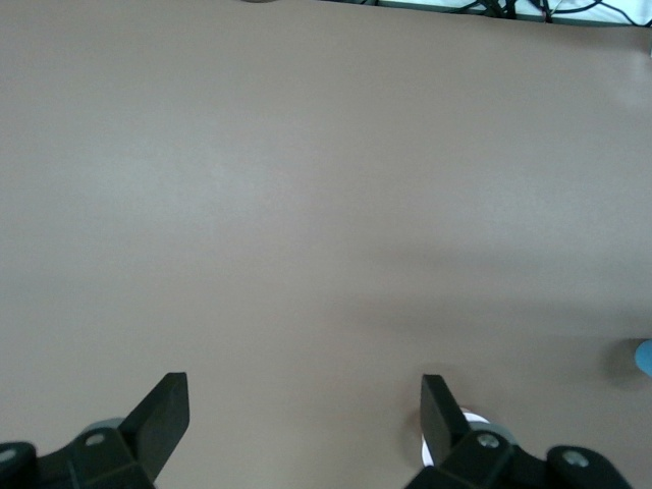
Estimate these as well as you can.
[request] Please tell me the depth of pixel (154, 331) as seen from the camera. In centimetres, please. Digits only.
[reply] 61.9
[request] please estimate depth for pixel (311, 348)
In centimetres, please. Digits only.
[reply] 62.4
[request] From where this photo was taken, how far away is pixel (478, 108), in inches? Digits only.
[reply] 23.6
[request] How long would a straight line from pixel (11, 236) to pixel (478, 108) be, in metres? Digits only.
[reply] 0.745
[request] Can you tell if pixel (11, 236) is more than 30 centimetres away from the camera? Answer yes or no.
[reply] Yes
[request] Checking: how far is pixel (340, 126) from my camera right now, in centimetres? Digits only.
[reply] 60.0
